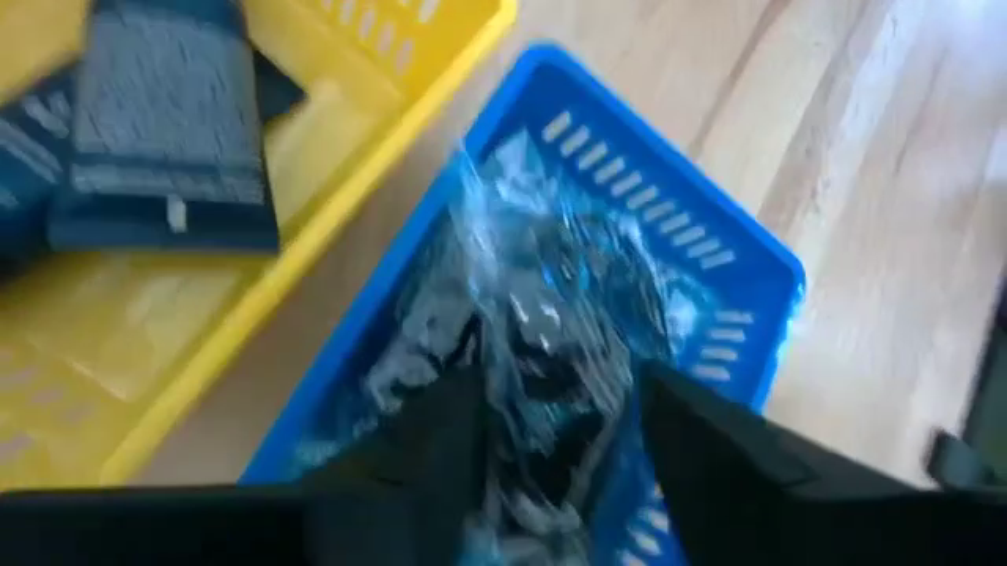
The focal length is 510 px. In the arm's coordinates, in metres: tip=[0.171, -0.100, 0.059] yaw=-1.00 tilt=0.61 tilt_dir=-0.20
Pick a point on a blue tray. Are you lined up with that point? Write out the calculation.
Blue tray: pixel (623, 164)
Spot straight below the gripper: (554, 378)
Offset right in the picture ≈ 0.037 m
Offset up in the picture ≈ 0.059 m
Picture right, in the arm's axes = (cos(yaw), sin(yaw)) = (cos(-1.00), sin(-1.00)) = (0.540, -0.841)
Picture up, in the arm's axes = (-sin(yaw), cos(yaw)) = (0.841, 0.540)
Move = offset right × picture right + offset up × picture up = 0.037 × (0.540, -0.841) + 0.059 × (0.841, 0.540) = (0.070, 0.001) m
Goal = tip + move = (0.171, -0.100) + (0.070, 0.001) = (0.241, -0.099) m
Distance to move = √(0.070² + 0.001²) = 0.070 m
Lined up (within 0.02 m)? 0.070 ≥ 0.02, so no
